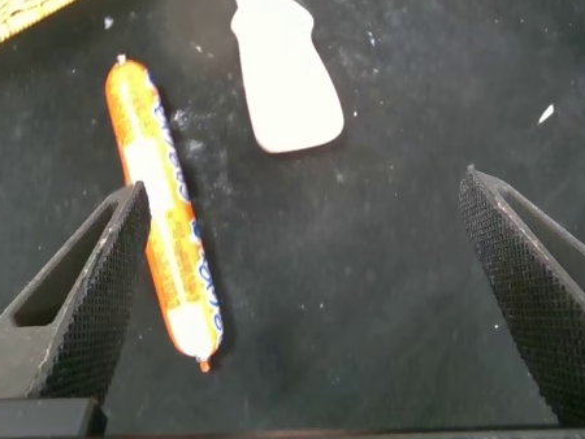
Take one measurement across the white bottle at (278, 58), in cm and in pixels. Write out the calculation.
Physical span ≈ 4.7 cm
Edge pixels: (242, 66), (316, 50)
Span in pixels = sqrt((316 - 242)^2 + (66 - 50)^2) = 76 px
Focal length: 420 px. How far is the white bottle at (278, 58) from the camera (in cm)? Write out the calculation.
Depth = focal length * physical span / span in pixels = 420 * 4.7 / 76 = 26.0 cm
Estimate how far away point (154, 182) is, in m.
0.218
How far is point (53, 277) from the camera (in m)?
0.084
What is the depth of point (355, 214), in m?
0.265
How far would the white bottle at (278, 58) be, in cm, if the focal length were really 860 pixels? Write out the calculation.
Depth = focal length * physical span / span in pixels = 860 * 4.7 / 76 = 53.2 cm
